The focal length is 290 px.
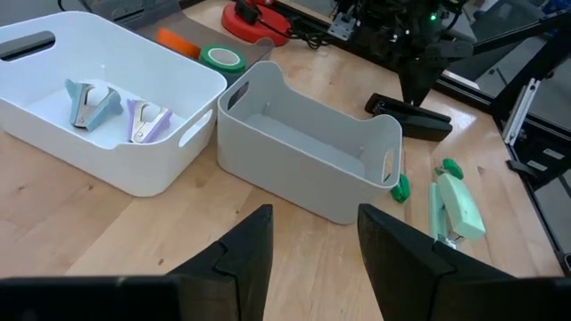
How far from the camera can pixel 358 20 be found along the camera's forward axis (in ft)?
2.225

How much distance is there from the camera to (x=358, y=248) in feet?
1.025

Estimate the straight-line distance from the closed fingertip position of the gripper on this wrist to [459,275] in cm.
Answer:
5.8

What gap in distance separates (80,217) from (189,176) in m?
0.102

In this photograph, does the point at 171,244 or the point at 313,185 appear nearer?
the point at 171,244

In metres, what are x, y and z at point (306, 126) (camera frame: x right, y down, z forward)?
(0.026, -0.052, 0.408)

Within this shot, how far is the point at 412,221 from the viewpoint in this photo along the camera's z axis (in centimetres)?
36.5

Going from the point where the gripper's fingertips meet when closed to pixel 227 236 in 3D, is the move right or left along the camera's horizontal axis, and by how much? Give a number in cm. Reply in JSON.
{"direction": "left", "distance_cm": 2.6}

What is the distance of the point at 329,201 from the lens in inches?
11.95

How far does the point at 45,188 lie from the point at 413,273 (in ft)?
1.018

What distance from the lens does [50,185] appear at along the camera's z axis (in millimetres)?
258

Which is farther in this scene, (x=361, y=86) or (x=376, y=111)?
(x=361, y=86)

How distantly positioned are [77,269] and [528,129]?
35.19 inches

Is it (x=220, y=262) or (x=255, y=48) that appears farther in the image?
(x=255, y=48)

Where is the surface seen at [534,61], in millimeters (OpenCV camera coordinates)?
(523, -215, 605)

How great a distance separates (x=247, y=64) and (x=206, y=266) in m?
0.390

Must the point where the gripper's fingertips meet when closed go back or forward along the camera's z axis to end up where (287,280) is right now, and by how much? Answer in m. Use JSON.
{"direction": "forward", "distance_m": 0.156}

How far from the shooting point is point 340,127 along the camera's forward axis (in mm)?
394

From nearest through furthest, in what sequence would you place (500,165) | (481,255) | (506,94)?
(481,255)
(500,165)
(506,94)

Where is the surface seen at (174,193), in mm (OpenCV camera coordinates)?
(-115, 30, 292)

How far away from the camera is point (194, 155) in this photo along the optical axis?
31.7 cm

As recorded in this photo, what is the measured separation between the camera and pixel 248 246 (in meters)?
0.071

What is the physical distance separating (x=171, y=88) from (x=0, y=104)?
0.150 m

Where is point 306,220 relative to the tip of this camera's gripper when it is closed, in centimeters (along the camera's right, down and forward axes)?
(1.0, 4.4, 20.7)

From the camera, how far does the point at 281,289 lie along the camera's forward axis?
25.8cm

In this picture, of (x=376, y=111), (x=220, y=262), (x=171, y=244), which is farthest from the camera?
(x=376, y=111)

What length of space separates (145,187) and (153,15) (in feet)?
0.975
